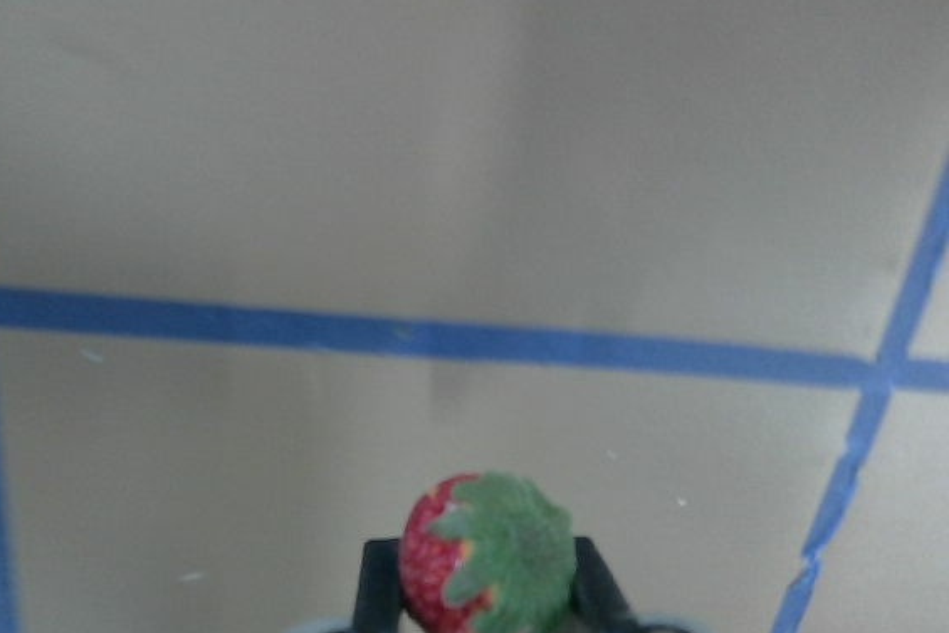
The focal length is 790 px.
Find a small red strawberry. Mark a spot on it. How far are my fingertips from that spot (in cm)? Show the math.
Where the fingertips would meet: at (481, 584), depth ≈ 15.9 cm
Small red strawberry: at (487, 548), depth ≈ 12.4 cm
Ahead = object depth - fingertip depth = 12.4 - 15.9 = -3.5 cm
Right of the fingertips ≈ -0.1 cm
Down from the fingertips ≈ -1.4 cm
Straight-line distance = √(ahead² + right² + down²) = √((-3.5)² + (-0.1)² + (-1.4)²) = 3.8 cm
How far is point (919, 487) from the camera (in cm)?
24.2
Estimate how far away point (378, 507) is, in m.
0.21
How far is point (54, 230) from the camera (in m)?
0.17
